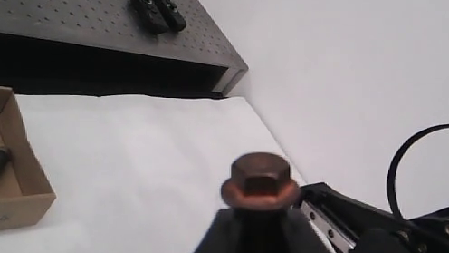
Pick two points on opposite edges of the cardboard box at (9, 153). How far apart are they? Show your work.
Actual size ≈ 15.6 cm
Edge pixels: (9, 88), (9, 228)
Size in the image = 228 - 88 = 140 px
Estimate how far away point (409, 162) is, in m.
0.78
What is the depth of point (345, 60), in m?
0.84
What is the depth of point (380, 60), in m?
0.80
